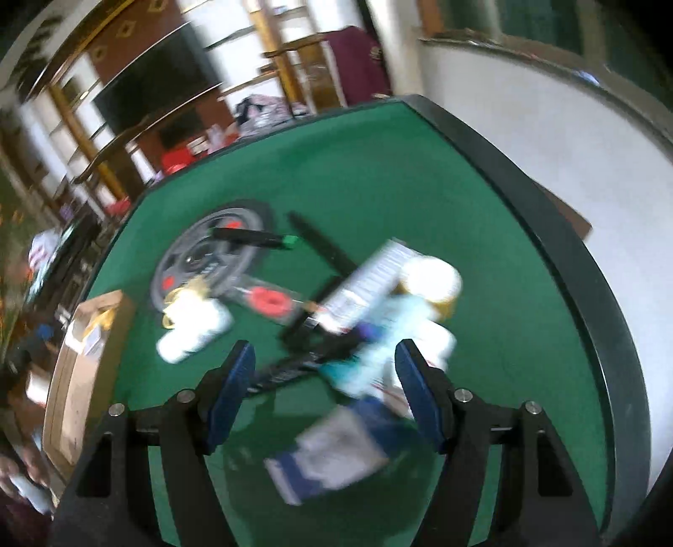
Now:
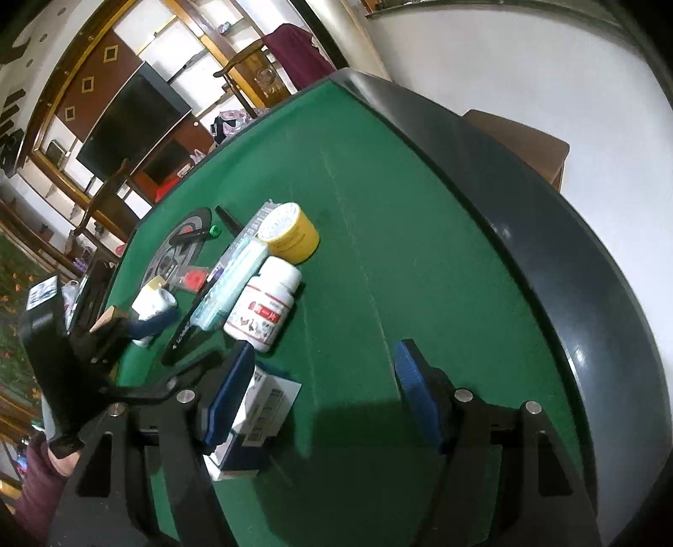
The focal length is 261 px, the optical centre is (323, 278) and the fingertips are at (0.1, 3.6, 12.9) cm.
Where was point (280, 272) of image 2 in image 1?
[444, 340]
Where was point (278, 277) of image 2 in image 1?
[442, 345]
